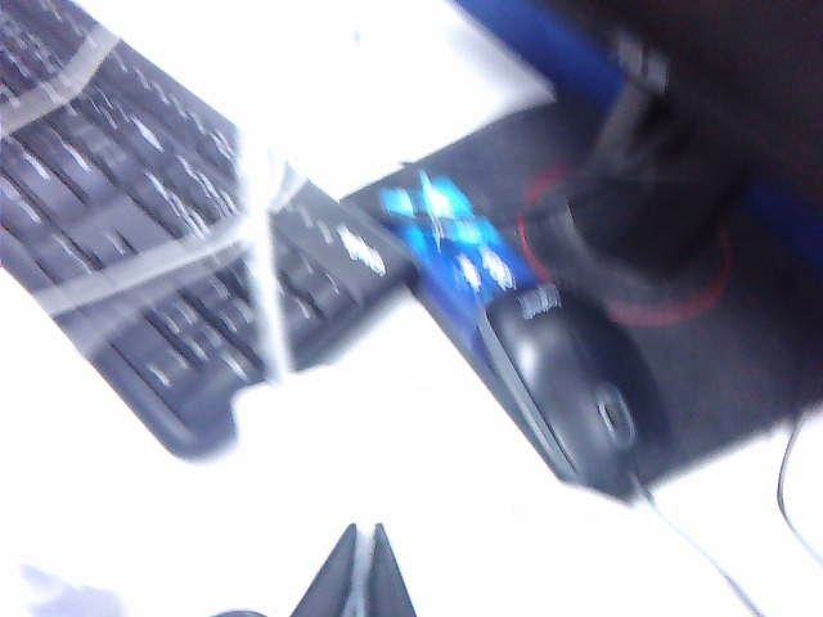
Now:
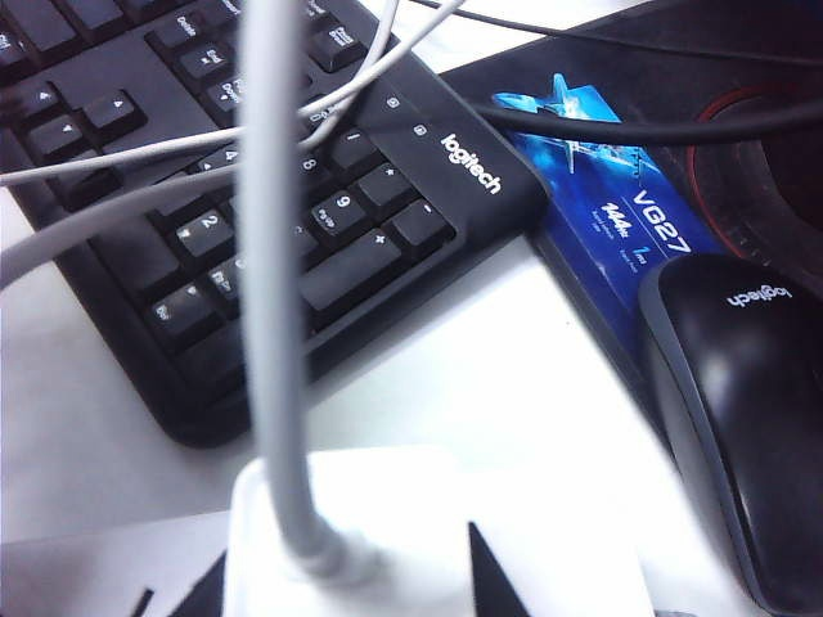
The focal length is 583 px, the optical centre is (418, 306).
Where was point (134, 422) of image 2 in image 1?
[153, 458]
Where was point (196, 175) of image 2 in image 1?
[175, 285]
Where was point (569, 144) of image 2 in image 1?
[437, 234]
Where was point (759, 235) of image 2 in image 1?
[569, 274]
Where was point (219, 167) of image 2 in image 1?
[189, 278]
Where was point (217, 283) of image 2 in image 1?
[200, 356]
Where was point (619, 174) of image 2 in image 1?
[470, 247]
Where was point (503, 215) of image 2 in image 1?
[388, 285]
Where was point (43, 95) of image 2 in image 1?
[68, 251]
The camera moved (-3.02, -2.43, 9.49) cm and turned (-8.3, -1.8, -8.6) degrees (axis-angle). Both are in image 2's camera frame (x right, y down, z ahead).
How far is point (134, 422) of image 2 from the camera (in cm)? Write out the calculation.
Same point in image 1: (153, 458)
Lens distortion: small
Without the rotation = (153, 458) rotated by (8.3, 1.8, 8.6) degrees = (167, 331)
Parallax in y = 331 − 422 = -91 px
Pixels from centre = 331 − 306 = 25 px
Depth = (focal length × move down − pixels from centre × move ahead) / parallax = (583 × (-2.43) − 25 × 9.49) / (-91) = (-1416.69 − 237.25) / (-91) = -1653.94 / (-91) = 18.2 cm
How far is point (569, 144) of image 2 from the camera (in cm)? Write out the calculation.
Same point in image 1: (437, 234)
Lens distortion: small
Without the rotation = (437, 234) rotated by (8.3, 1.8, 8.6) degrees = (473, 151)
Parallax in x = 473 − 569 = -96 px
Pixels from centre = 473 − 418 = 55 px
Depth = (focal length × move right − pixels from centre × move ahead) / parallax = (583 × (-3.02) − 55 × 9.49) / (-96) = (-1760.66 − 521.95) / (-96) = -2282.61 / (-96) = 23.8 cm
